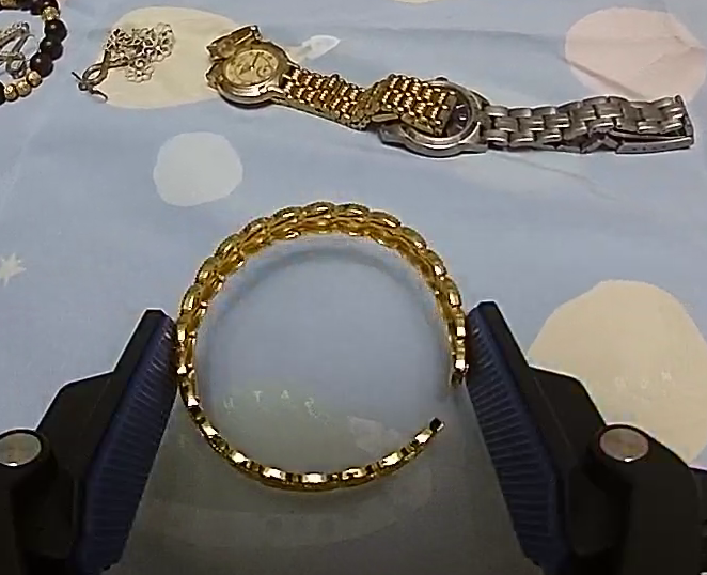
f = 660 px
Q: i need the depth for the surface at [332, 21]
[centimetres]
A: I'd say 19 cm.
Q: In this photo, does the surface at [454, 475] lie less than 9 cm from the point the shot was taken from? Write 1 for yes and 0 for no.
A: 0
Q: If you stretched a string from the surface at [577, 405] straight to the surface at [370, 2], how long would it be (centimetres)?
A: That's roughly 15 cm.
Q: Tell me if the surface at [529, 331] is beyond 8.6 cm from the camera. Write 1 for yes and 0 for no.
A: 1
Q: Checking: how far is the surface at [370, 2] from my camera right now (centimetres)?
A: 20 cm, roughly.
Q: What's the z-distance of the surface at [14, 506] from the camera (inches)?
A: It's about 3 in away.
